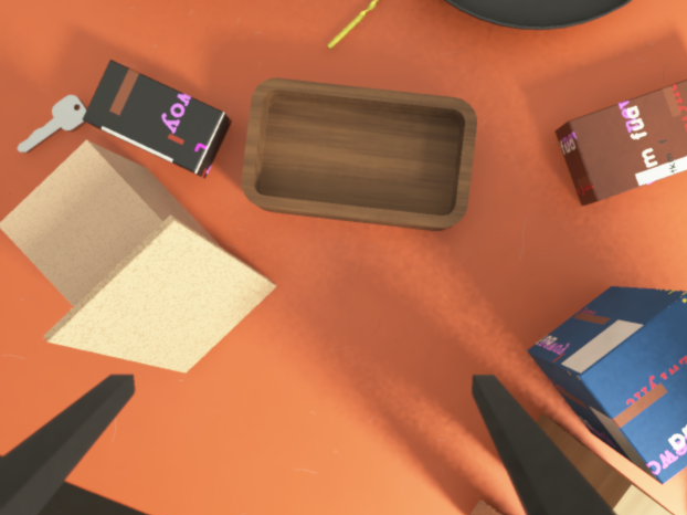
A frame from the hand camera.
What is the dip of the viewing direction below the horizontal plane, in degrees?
87°.
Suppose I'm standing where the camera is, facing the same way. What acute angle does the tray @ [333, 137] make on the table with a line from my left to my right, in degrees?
7°.
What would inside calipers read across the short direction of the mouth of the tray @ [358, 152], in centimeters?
6cm.
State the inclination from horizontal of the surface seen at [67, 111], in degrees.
1°.
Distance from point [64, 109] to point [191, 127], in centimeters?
9cm.
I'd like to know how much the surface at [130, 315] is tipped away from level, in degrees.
65°.
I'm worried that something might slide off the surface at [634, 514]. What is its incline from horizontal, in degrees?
0°.
